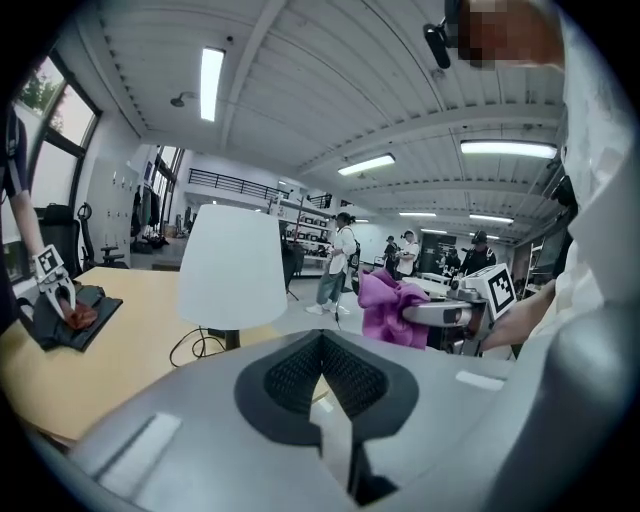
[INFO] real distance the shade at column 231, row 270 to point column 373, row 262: 16.2 ft.
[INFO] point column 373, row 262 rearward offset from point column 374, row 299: 14.8 ft.
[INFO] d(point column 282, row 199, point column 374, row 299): 10.6 ft.
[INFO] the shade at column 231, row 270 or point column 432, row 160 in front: The shade at column 231, row 270.
